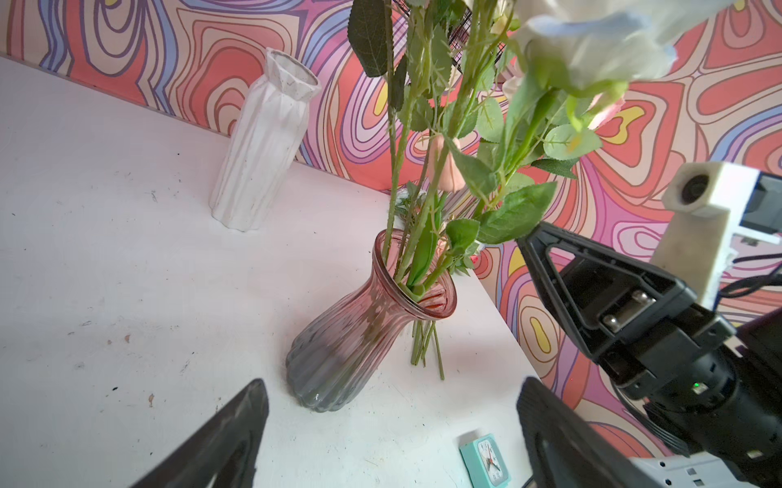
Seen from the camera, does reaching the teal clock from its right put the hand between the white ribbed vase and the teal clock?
no
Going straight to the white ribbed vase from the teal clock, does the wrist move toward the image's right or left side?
left
